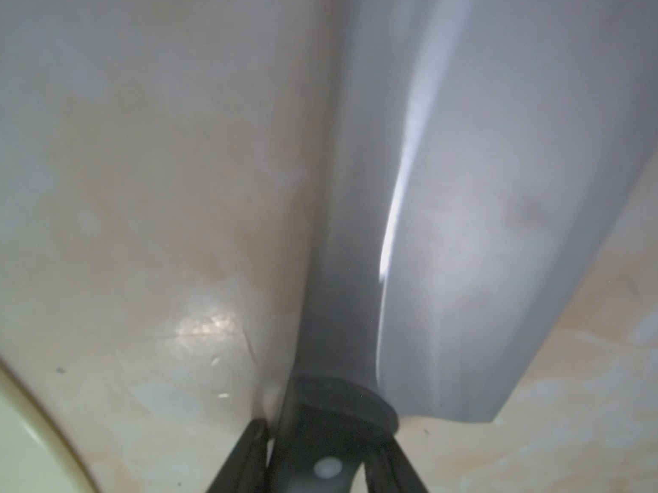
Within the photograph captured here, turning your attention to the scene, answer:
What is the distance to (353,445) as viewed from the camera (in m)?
0.073

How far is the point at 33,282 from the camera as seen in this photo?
0.062m

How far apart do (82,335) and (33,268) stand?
0.74 inches

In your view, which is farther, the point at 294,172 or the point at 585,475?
the point at 585,475

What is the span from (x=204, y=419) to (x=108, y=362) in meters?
0.032

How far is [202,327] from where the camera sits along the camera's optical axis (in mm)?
71

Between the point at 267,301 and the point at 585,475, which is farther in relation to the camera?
the point at 585,475

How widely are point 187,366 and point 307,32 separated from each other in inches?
3.06

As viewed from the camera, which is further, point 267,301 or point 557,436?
point 557,436

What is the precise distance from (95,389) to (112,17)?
0.085 metres

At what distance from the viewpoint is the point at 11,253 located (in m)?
0.058

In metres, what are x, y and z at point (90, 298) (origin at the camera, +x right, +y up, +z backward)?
(-0.057, -0.011, -0.065)

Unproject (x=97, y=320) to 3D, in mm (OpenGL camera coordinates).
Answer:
(-57, -17, -67)

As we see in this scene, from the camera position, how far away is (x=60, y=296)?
0.064 meters

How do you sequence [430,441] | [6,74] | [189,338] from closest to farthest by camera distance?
[6,74] < [189,338] < [430,441]

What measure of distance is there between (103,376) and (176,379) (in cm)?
1.9

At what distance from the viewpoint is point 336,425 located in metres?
0.070

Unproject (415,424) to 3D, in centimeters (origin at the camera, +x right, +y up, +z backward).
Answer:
(2.8, -5.4, -9.3)

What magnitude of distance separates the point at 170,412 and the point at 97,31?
0.089m

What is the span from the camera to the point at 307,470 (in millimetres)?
73

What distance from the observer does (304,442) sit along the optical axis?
0.070 m

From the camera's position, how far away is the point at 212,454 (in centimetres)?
9.4

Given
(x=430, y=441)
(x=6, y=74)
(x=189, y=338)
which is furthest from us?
(x=430, y=441)
